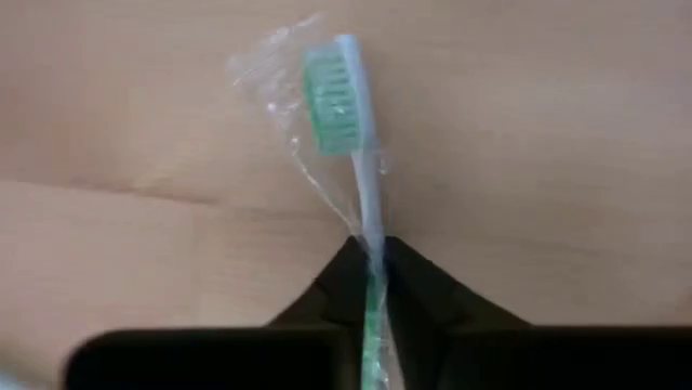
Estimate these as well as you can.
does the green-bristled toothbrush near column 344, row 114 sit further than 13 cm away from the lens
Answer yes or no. No
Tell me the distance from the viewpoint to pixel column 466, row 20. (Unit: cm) 9.5 cm
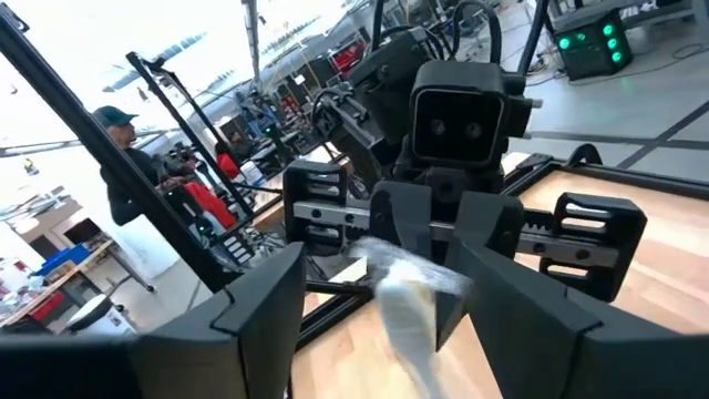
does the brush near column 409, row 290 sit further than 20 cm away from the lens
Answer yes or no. No
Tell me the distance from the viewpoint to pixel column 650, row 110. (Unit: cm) 236.8 cm
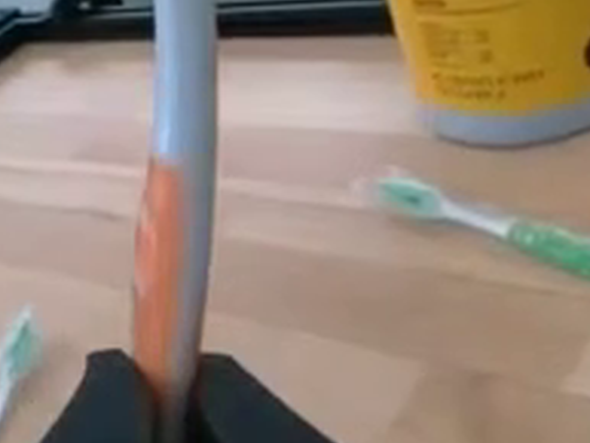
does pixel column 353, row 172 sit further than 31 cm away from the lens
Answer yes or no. Yes
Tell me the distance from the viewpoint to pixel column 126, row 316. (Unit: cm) 46.9 cm
